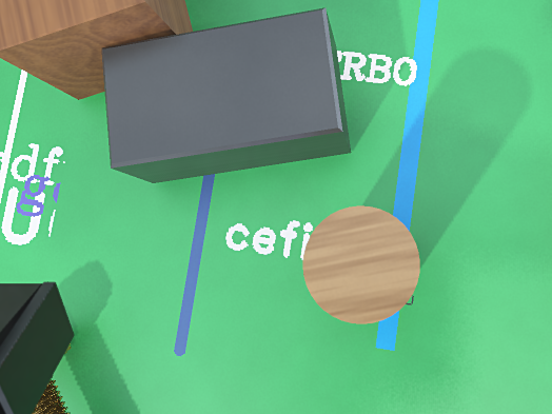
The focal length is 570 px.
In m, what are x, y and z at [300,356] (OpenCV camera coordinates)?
(0.009, 0.050, 0.191)

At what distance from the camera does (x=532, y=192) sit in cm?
18.1

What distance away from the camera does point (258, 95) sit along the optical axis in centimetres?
17.0

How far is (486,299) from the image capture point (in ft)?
0.59

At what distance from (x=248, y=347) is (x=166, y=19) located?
11.1 cm

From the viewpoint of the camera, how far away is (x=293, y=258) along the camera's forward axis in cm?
19.6

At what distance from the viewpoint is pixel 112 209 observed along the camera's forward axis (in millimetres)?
212

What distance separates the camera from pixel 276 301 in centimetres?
19.5

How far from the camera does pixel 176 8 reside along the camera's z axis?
19.8 cm

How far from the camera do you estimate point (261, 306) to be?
0.643 feet

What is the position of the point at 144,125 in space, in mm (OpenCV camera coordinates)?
(-40, -25, 177)
